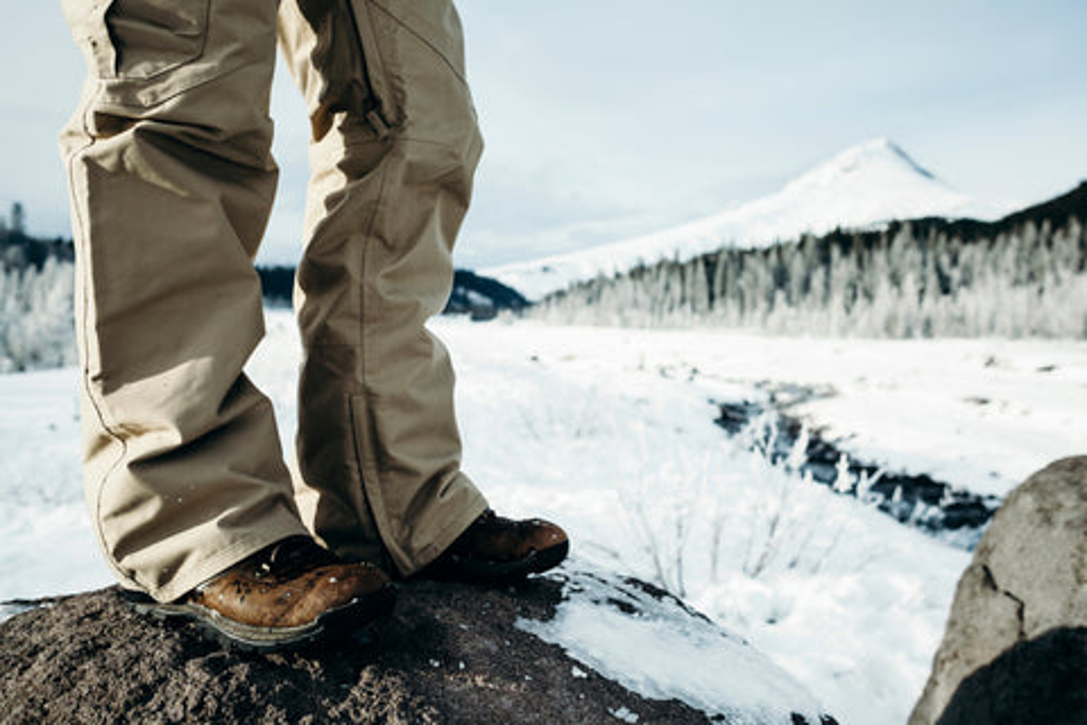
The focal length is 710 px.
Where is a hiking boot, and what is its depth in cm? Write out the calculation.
Position in the image: (279, 599)
Opposite edges: (137, 610), (392, 587)
Span in the image = sqrt((392 - 137)**2 + (610 - 587)**2) = 256 px
Actual span ~ 25.2 cm
Distance = focal length * actual span / span in the image = 710 * 25.2 / 256 = 69.9 cm
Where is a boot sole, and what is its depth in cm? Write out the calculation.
Position in the image: (270, 635)
Opposite edges: (137, 612), (390, 612)
Span in the image = 390 - 137 = 253 px
Actual span ~ 24.8 cm
Distance = focal length * actual span / span in the image = 710 * 24.8 / 253 = 69.6 cm
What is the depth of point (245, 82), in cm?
75.2
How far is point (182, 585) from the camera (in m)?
0.720
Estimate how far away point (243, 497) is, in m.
0.740
